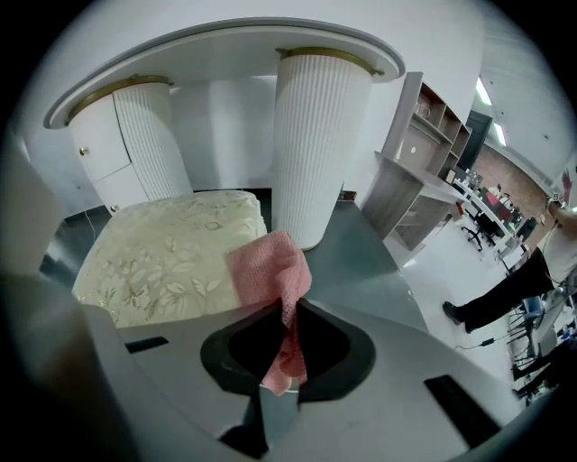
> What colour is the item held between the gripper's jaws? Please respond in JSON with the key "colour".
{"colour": "pink"}
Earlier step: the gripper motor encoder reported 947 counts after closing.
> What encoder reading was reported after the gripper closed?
947 counts
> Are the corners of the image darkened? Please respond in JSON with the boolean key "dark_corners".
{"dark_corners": true}
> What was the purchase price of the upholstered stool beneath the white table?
The price of the stool cannot be determined from this photo.
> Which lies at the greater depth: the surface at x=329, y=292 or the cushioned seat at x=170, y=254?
the surface at x=329, y=292
